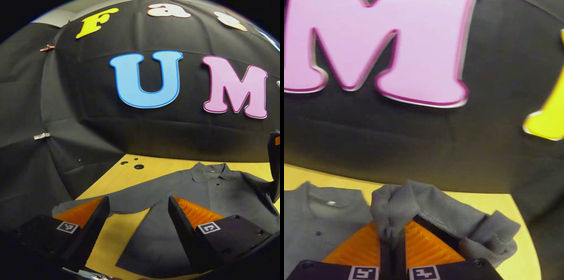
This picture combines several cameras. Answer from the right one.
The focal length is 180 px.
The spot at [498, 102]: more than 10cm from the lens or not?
yep

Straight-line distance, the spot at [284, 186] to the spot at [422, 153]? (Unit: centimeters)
43

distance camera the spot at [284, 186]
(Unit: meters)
0.39

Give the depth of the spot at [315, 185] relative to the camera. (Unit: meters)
0.42

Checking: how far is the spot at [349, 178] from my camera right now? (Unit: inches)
20

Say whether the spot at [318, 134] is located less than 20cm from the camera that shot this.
nope

